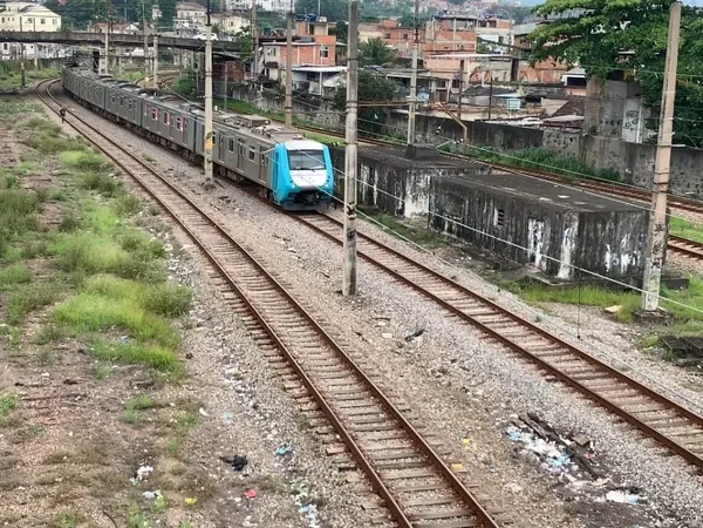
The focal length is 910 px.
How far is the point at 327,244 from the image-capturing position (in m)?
22.7

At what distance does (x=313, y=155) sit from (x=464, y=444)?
54.9 feet

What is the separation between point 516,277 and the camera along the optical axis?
19.5 m

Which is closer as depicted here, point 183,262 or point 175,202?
point 183,262

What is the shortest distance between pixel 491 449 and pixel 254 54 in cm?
7183

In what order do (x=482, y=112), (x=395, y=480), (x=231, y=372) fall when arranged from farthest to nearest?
(x=482, y=112) → (x=231, y=372) → (x=395, y=480)

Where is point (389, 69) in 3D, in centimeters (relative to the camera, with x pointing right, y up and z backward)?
(281, 1433, -6741)

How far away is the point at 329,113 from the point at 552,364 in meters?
43.2

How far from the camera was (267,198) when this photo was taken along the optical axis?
94.0ft

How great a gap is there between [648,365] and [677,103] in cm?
2541

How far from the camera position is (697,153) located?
107ft

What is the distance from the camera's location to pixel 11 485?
9444 mm

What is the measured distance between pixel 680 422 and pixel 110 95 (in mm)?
47237

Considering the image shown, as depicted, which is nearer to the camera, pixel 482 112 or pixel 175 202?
pixel 175 202

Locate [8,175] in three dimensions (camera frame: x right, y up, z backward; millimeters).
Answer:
(-11879, 3066, -31474)

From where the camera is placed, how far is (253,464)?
34.3 ft

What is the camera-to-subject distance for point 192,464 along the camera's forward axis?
33.9 ft

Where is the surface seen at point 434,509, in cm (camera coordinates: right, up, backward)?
(85, -254, -943)

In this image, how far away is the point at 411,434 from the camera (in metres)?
11.1

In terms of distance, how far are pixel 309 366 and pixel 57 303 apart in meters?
5.46

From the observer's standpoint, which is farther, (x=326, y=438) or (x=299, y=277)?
(x=299, y=277)

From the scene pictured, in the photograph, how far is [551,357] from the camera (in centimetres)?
1422

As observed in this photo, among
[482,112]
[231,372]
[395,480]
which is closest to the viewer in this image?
[395,480]
